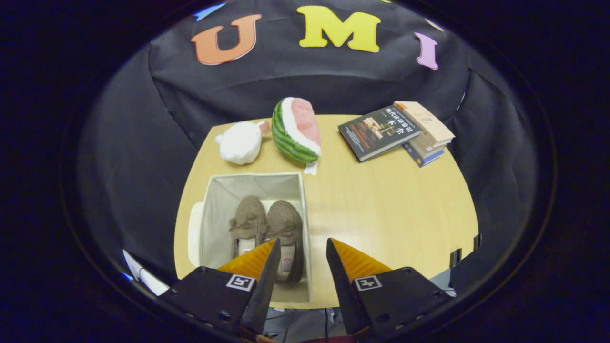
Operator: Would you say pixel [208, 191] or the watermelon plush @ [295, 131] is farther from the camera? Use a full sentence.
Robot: Of the two, pixel [208, 191] and the watermelon plush @ [295, 131], the farther is the watermelon plush @ [295, 131].
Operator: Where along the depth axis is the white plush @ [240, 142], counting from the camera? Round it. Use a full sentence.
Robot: From the viewpoint of this photo, the white plush @ [240, 142] is 43 cm away.
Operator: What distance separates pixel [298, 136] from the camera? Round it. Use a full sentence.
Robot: From the viewpoint of this photo, pixel [298, 136] is 41 cm away.
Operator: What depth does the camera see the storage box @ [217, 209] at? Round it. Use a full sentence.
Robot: From the viewpoint of this photo, the storage box @ [217, 209] is 28 cm away.
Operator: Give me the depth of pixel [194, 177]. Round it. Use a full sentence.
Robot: The depth of pixel [194, 177] is 47 cm.
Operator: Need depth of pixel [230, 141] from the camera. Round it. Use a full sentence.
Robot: Measured from the camera, pixel [230, 141] is 42 cm away.
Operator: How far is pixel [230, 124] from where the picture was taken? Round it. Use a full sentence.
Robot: From the look of it, pixel [230, 124] is 66 cm from the camera.
